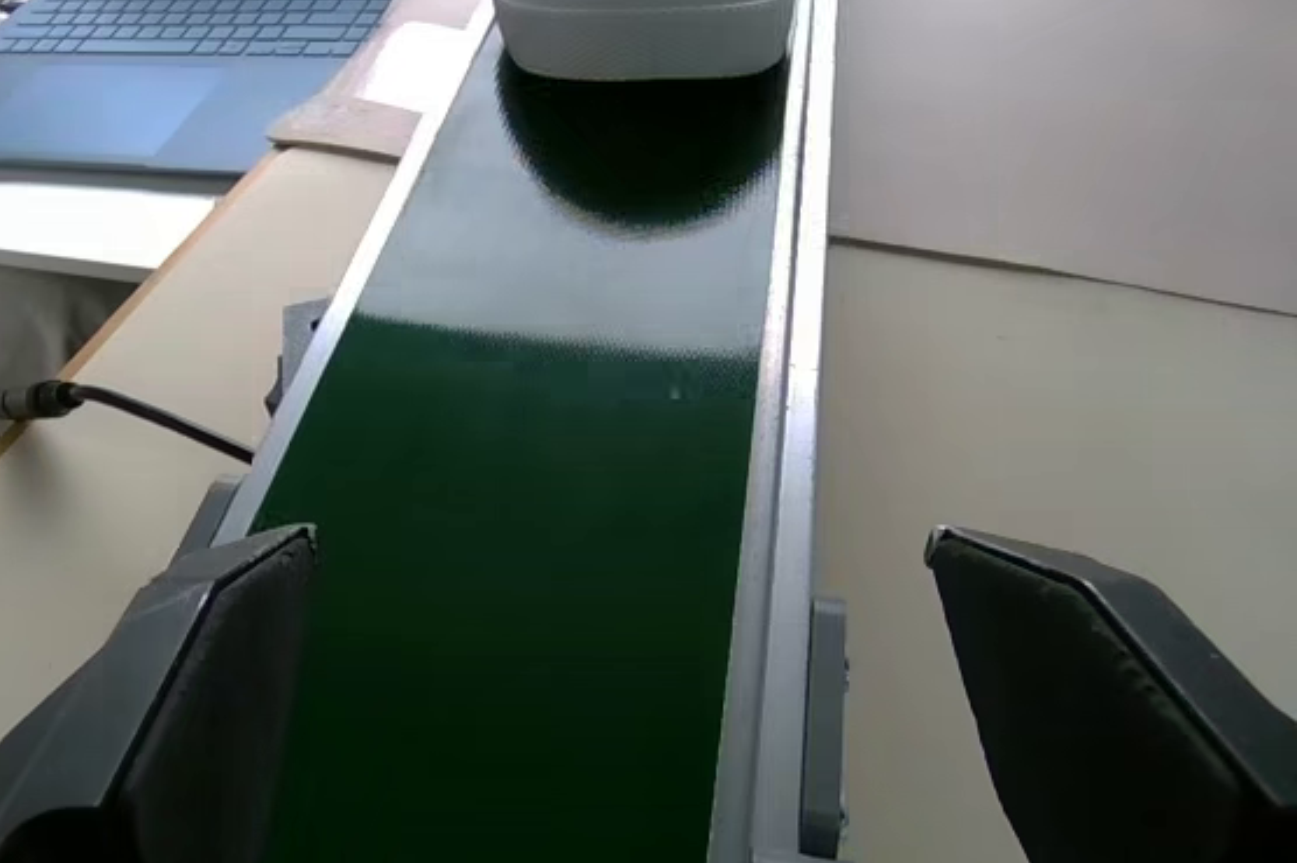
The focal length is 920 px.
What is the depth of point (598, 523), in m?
0.14
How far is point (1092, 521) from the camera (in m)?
0.21
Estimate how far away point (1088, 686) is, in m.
0.07
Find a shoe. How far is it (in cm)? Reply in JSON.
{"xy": [645, 3], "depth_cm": 20.3}
